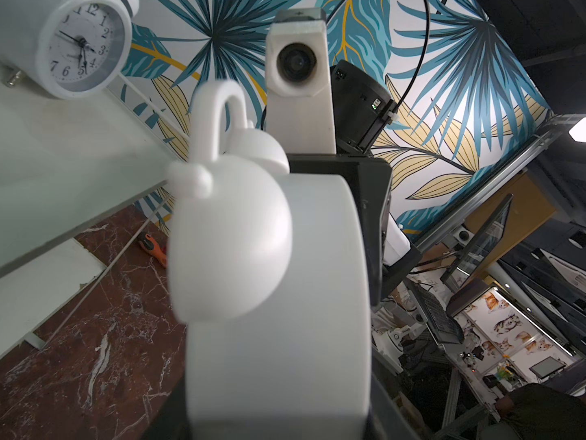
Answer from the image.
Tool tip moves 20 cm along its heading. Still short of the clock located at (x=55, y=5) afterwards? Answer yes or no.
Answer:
No.
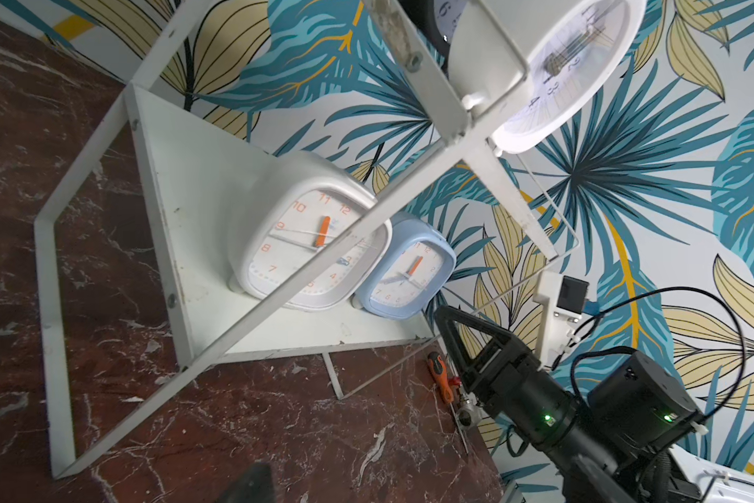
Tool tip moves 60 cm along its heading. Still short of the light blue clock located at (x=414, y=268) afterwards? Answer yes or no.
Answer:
No.
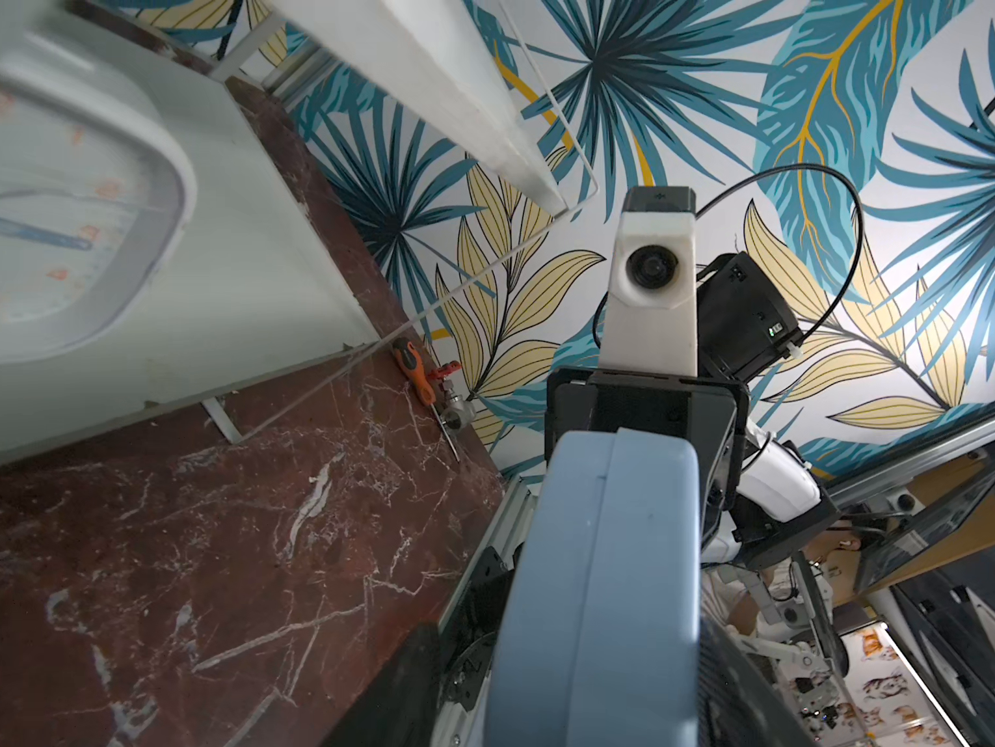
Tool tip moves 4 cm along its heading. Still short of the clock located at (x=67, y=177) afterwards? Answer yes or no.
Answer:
Yes.
